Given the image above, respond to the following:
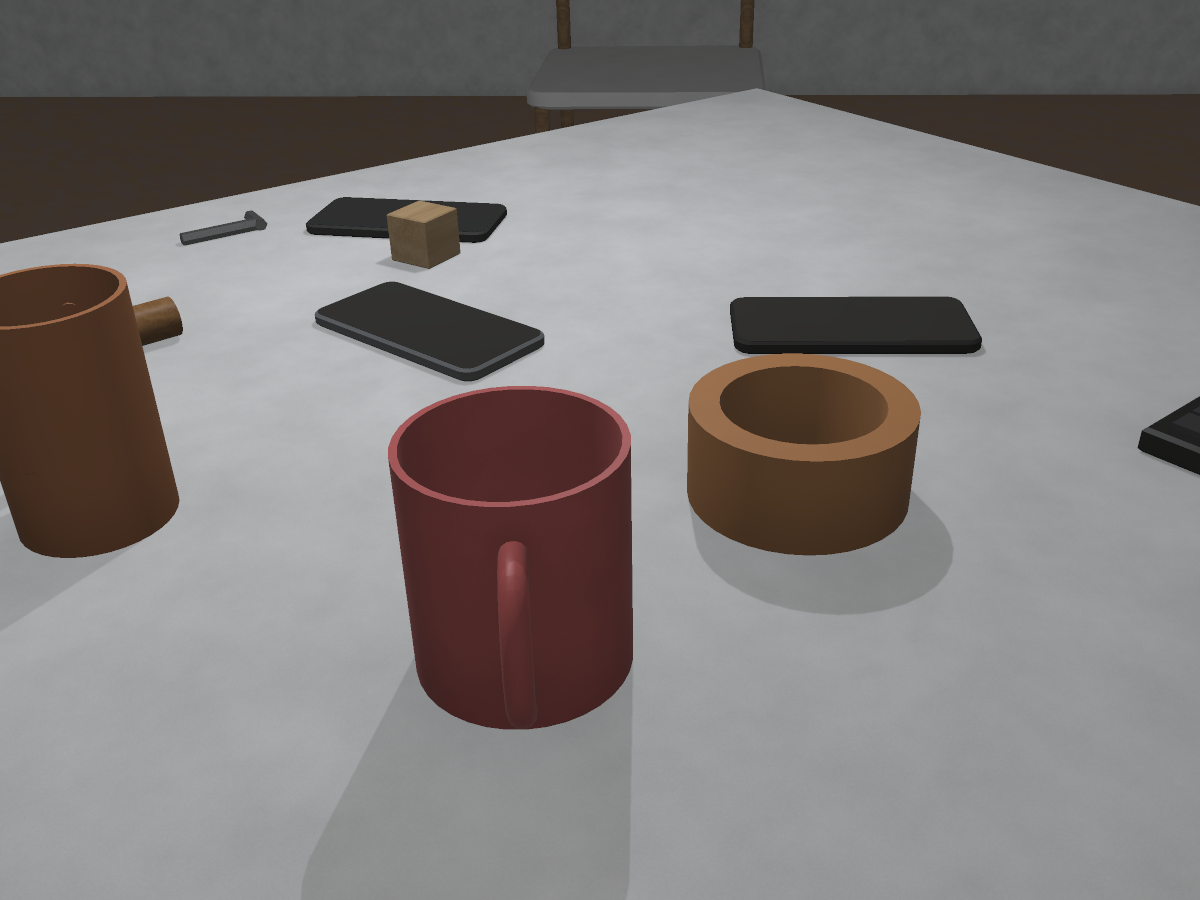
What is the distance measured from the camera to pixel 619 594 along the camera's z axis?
41.8 cm

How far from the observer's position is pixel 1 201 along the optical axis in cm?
312.9

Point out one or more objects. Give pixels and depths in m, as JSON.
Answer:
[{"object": "mug", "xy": [78, 414], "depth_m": 0.490}]

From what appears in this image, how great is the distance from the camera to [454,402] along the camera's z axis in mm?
438

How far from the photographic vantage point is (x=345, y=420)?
2.056 feet

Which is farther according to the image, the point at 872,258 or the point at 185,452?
the point at 872,258

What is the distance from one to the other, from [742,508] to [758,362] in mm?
91

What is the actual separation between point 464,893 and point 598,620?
101mm

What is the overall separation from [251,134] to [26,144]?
692 millimetres

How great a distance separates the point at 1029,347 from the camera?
0.69 m

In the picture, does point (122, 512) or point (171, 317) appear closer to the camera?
point (122, 512)

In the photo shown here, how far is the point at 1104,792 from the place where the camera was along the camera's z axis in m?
0.39

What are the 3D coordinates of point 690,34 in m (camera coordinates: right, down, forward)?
(0.301, -1.383, 3.869)

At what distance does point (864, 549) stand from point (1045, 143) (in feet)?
10.60

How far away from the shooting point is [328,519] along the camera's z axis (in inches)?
21.39

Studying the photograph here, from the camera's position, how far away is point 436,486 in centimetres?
44.6

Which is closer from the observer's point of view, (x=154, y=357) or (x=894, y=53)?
(x=154, y=357)

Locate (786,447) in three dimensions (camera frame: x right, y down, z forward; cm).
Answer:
(8.0, -0.1, 49.6)
